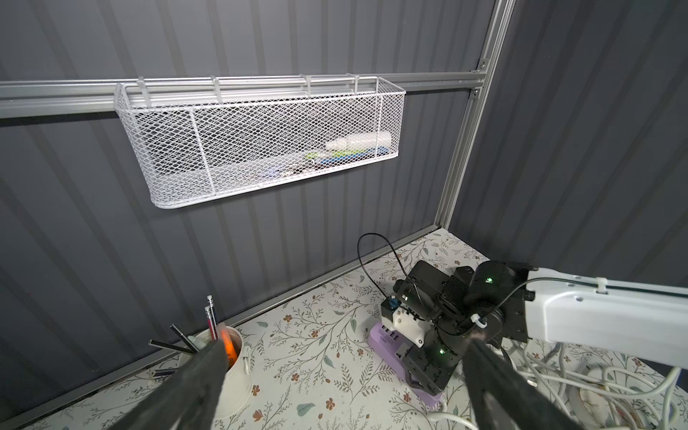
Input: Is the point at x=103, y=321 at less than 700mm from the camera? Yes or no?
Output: yes
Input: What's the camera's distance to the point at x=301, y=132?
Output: about 404mm
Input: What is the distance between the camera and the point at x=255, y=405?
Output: about 429mm
